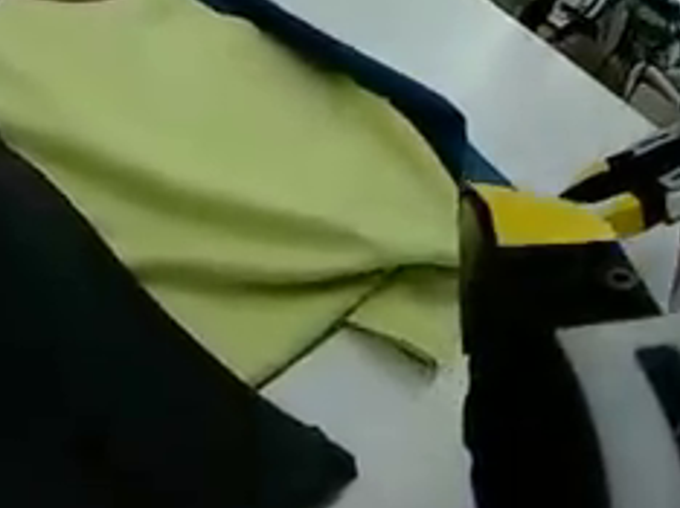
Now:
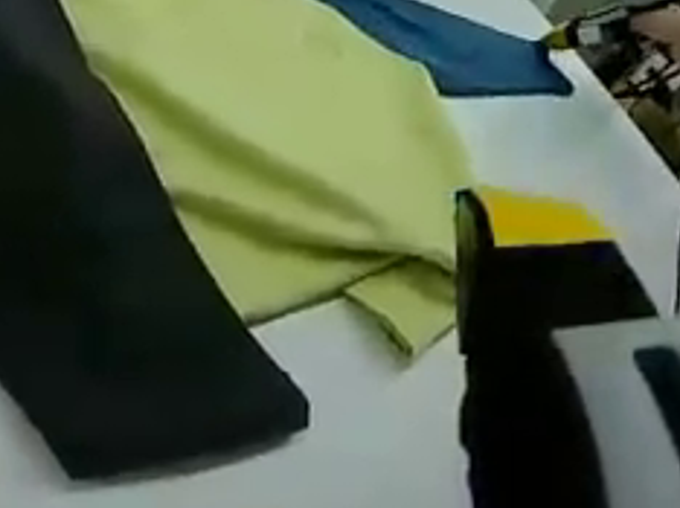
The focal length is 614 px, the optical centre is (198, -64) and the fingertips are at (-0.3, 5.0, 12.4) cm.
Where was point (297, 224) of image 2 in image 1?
[276, 266]
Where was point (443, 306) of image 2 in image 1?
[446, 306]
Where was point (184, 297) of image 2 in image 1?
[180, 379]
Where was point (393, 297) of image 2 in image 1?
[400, 315]
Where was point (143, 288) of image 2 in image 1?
[131, 383]
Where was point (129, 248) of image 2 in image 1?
[102, 340]
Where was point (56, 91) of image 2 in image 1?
out of view
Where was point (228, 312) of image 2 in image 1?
[231, 380]
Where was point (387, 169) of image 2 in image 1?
[350, 182]
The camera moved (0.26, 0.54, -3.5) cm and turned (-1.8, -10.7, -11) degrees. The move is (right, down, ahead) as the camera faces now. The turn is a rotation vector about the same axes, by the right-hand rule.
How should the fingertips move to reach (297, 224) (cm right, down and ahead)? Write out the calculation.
In image 1: (276, 266)
Lens distortion: too large to triangulate
Depth ≈ 26.5 cm
Right of the camera ≈ 4.7 cm
Down from the camera ≈ 13.7 cm
From the fingertips = (right, down, depth) − fingertips = (4.7, 13.7, 26.5) − (-0.3, 5.0, 12.4) = (5.0, 8.7, 14.1) cm
If I closed now, would that point be between the fingertips? no
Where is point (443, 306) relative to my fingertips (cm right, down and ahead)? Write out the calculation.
In image 1: (446, 306)
Lens distortion: too large to triangulate
Depth ≈ 26.1 cm
Right of the camera ≈ 12.8 cm
Down from the camera ≈ 19.5 cm
From the fingertips = (right, down, depth) − fingertips = (12.8, 19.5, 26.1) − (-0.3, 5.0, 12.4) = (13.1, 14.5, 13.7) cm
If I closed now, would that point be between the fingertips? no
